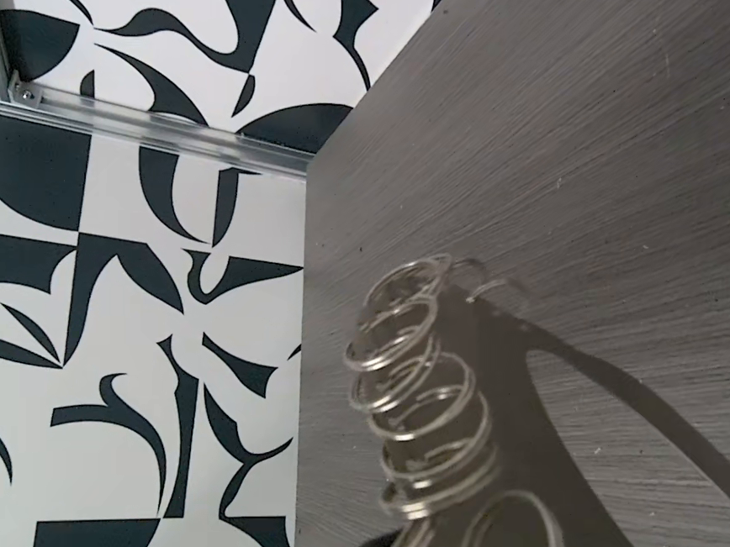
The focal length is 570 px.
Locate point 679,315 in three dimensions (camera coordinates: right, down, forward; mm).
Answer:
(146, 19, 262)

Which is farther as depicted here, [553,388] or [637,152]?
[553,388]

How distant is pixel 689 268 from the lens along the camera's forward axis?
26.1cm

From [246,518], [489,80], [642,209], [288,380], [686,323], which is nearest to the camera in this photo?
[686,323]

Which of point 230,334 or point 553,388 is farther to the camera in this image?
point 230,334

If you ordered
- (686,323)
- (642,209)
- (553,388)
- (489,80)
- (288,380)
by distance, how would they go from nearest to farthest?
(686,323) → (642,209) → (553,388) → (489,80) → (288,380)

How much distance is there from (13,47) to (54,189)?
16.1 centimetres

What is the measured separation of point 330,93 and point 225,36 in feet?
0.481

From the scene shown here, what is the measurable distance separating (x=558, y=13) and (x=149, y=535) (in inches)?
26.76

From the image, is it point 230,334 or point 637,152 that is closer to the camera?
point 637,152

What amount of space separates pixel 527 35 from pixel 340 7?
251 millimetres

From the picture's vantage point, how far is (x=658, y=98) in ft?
0.951

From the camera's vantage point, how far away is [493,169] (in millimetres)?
411

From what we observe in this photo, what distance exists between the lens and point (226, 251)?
0.806 meters

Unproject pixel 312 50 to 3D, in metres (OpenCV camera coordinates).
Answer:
(-0.061, -0.234, 0.645)

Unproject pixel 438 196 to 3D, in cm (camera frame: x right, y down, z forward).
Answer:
(6.1, -6.0, 47.7)

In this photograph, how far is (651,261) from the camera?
280mm

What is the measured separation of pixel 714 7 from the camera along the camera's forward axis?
26.8cm

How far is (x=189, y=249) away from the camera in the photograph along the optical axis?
2.574ft

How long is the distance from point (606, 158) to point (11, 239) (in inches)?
26.88

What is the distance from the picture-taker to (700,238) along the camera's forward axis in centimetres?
25.8

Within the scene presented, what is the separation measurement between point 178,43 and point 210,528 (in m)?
0.554

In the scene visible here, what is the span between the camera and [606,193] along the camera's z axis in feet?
1.025
